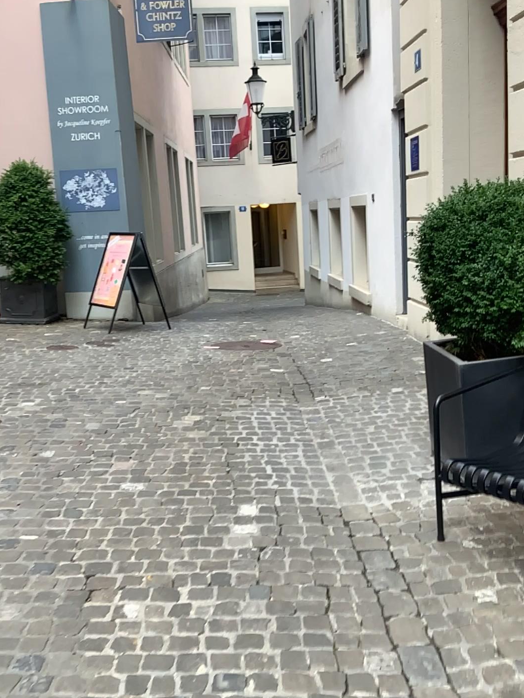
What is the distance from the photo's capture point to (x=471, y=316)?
3610 millimetres

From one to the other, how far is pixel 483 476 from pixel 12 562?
200 centimetres

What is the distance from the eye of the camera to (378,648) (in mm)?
2534

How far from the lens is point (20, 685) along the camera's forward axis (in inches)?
92.4

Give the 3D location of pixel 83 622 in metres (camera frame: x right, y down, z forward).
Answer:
(-0.60, 0.92, 2.69)

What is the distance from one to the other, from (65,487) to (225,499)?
78 centimetres

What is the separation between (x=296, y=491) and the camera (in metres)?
3.82

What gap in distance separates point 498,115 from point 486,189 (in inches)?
51.4

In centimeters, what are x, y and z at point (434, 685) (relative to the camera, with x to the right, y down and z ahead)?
(51, 100, 233)

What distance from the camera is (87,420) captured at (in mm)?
4897

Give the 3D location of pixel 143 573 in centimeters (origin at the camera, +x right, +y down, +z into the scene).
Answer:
(-45, 85, 302)

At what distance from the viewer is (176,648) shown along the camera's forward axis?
255cm

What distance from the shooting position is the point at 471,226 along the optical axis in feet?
11.5

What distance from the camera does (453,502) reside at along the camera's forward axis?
11.8ft

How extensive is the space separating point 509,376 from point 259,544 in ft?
4.50

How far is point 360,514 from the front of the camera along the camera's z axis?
3.56m
